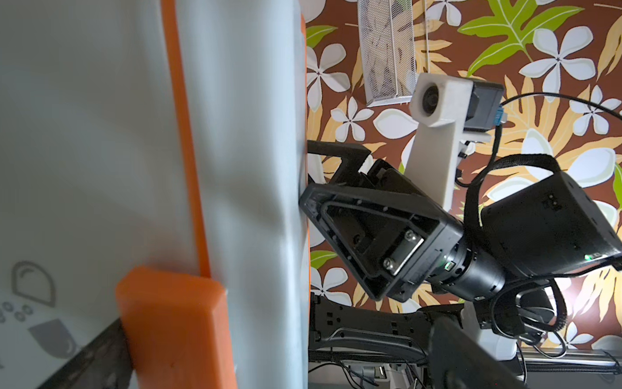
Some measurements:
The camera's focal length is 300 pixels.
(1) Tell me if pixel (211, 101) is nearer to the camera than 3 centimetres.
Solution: No
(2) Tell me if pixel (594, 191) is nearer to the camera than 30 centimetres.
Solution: No
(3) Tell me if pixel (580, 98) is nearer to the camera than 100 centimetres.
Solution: Yes
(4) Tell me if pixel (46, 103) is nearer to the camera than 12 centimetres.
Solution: Yes
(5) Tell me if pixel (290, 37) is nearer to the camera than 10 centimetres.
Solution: Yes
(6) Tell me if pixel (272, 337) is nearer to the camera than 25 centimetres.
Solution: Yes
